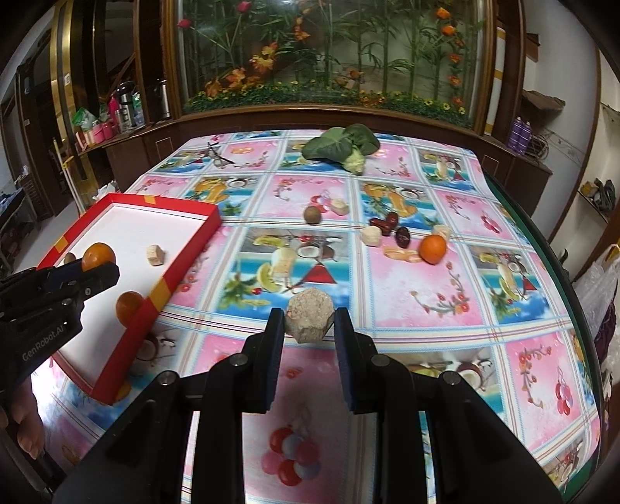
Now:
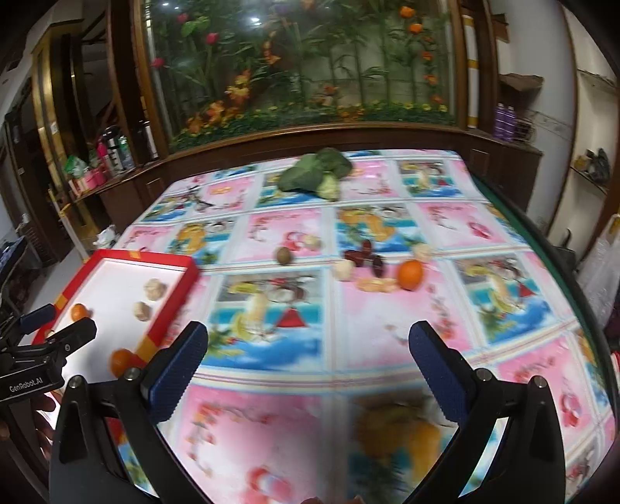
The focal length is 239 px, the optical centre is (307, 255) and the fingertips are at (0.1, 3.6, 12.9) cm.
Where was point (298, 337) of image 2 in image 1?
[327, 292]
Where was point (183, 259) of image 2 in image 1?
[205, 207]
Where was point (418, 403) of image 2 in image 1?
[442, 367]
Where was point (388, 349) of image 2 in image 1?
[413, 313]
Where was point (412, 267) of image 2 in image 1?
[436, 242]
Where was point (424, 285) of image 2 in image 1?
[443, 261]
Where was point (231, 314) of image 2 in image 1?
[255, 264]
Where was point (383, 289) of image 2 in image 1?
[406, 258]
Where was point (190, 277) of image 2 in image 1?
[211, 225]
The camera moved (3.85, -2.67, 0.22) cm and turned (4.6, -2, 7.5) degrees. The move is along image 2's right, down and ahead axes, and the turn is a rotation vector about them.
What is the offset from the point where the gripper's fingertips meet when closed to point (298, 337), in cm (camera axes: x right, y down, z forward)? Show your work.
In image 1: (327, 292)
Lens distortion: small
With the camera's turn undone = (327, 292) rotated by (-4.6, 2, -7.5) degrees = (342, 309)
Shift in x = 342 - 298 = 44 px
Pixels from centre = 342 - 307 = 35 px
Depth = (focal length × move right - pixels from centre × move ahead) / shift = (239 × 3.85 - 35 × 0.22) / 44 = (920.15 - 7.7) / 44 = 912.45 / 44 = 20.7 cm
Right of the camera ≈ -0.8 cm
Down from the camera ≈ 7.4 cm
Offset = (right, down, depth) - fingertips = (-0.8, 7.4, 20.7) - (0.1, 3.6, 12.9) = (-0.9, 3.8, 7.8) cm
Between the fingers? no
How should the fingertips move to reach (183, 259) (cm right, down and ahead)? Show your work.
In image 1: (205, 207)
Lens distortion: too large to triangulate
Estimated depth ≈ 27.8 cm
Right of the camera ≈ -16.0 cm
Down from the camera ≈ 0.4 cm
Offset = (right, down, depth) - fingertips = (-16.0, 0.4, 27.8) - (0.1, 3.6, 12.9) = (-16.1, -3.2, 14.9) cm
Between the fingers? no
